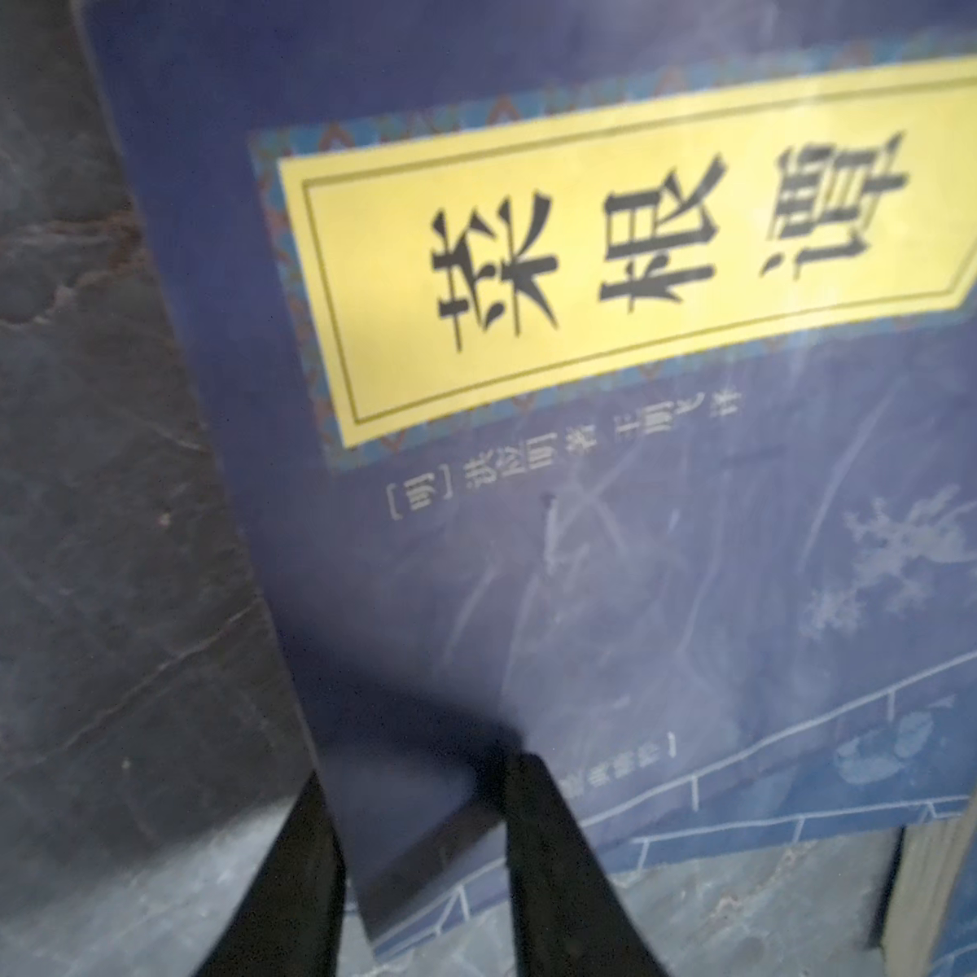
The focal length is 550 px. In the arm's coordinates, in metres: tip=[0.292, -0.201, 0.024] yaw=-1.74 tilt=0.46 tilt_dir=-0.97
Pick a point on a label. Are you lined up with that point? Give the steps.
Label: at (529, 256)
Going straight down, the gripper lands at: (412, 799)
Offset right in the image: about 0.007 m
Offset up in the image: about 0.078 m
Image right, in the arm's axes = (cos(yaw), sin(yaw)) = (cos(-1.74), sin(-1.74)) = (-0.168, -0.986)
Image up, in the arm's axes = (-sin(yaw), cos(yaw)) = (0.986, -0.168)
Move = offset right * image right + offset up * image up = 0.007 * (-0.168, -0.986) + 0.078 * (0.986, -0.168) = (0.076, -0.020) m
Goal = tip + move = (0.292, -0.201) + (0.076, -0.020) = (0.368, -0.221) m
Length of the move = sqrt(0.076^2 + (-0.020)^2) = 0.079 m
Lined up (within 0.02 m)? 0.079 >= 0.02, so no
